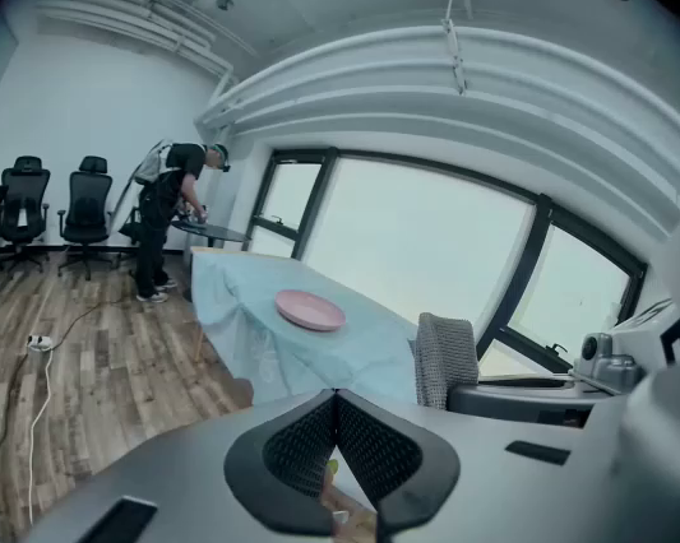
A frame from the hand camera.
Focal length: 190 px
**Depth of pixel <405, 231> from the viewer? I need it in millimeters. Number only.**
1366

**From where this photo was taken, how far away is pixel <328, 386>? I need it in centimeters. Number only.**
39.4

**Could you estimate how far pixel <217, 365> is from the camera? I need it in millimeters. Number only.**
1032

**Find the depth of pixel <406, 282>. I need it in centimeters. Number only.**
133.8

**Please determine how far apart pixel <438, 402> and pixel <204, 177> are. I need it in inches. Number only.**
125.4

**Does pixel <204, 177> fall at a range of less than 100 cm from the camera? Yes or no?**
no

